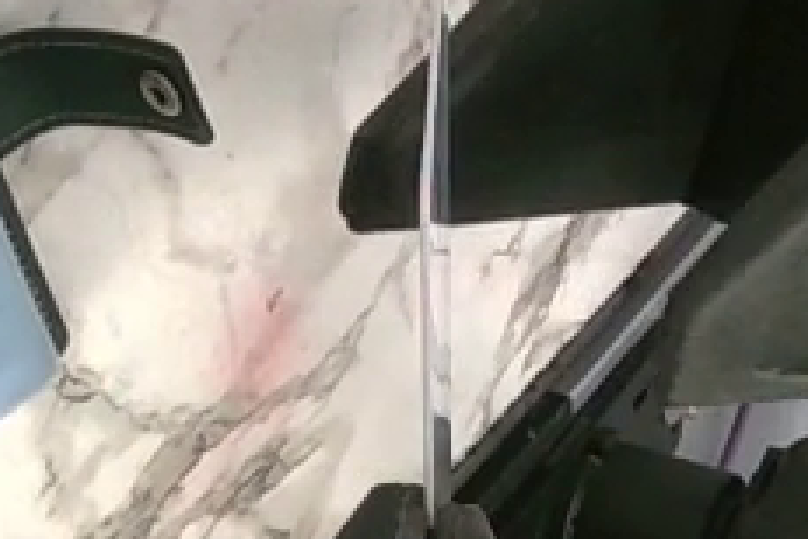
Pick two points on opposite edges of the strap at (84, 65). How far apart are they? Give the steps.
Physical size ≈ 1.8 cm
Edges: (83, 31), (86, 125)
Size in pixels = √((86 − 83)² + (125 − 31)²) = 94 px
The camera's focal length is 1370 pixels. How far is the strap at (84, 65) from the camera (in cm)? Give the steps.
Distance from the camera = focal length × physical size / size in pixels = 1370 × 1.8 / 94 = 26.2 cm
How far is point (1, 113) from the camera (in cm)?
26.0
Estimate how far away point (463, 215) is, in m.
0.196
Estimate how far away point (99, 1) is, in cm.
27.9
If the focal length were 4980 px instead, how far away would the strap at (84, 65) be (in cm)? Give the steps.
Distance from the camera = focal length × physical size / size in pixels = 4980 × 1.8 / 94 = 95.4 cm
